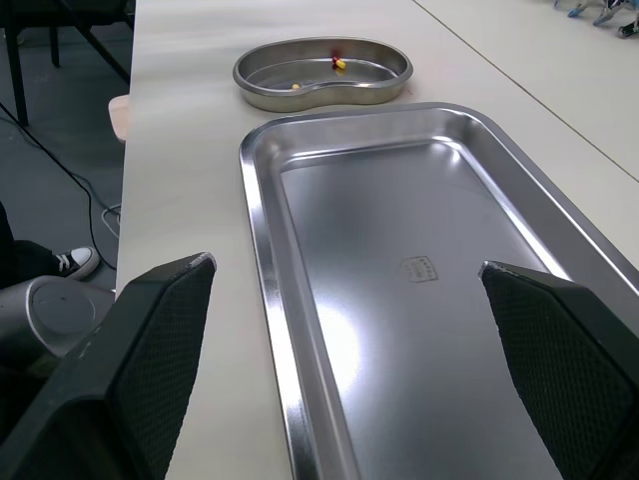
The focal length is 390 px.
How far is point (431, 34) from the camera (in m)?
0.49
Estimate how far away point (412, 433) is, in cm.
18.3
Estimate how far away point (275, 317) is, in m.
0.19
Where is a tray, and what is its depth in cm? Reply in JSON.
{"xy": [335, 85], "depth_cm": 34.8}
